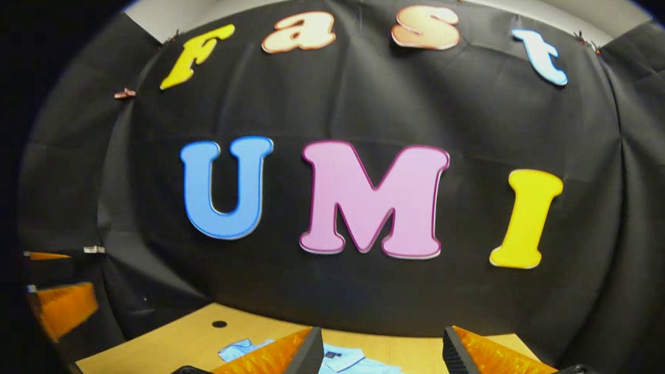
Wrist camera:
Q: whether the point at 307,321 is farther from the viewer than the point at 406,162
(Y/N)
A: Y
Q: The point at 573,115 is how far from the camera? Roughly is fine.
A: roughly 476 millimetres
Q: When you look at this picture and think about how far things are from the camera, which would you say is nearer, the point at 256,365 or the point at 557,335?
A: the point at 256,365
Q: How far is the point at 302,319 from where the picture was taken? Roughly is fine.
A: roughly 687 millimetres
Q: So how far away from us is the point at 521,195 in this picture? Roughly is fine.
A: roughly 513 millimetres
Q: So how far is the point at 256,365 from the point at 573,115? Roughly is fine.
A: roughly 940 millimetres
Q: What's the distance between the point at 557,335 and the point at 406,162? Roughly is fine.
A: roughly 866 millimetres
